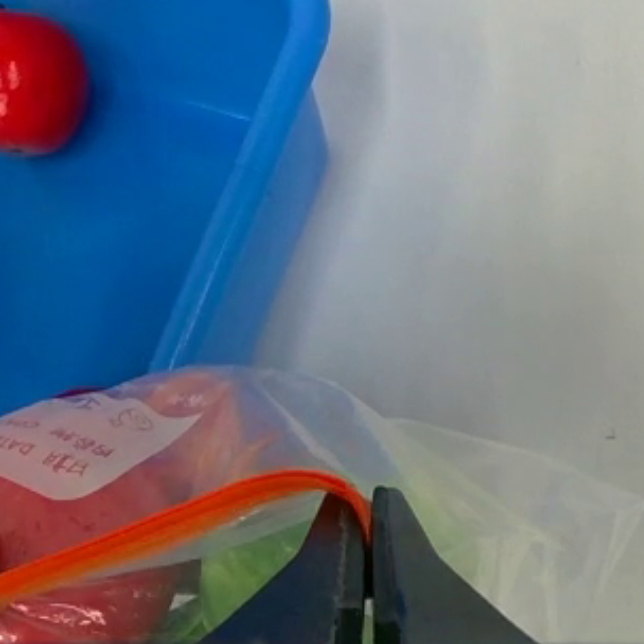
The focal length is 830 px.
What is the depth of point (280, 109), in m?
0.34
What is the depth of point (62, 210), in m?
0.50
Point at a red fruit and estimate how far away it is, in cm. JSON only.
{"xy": [11, 73], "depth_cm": 43.8}
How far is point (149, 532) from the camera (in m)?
0.16
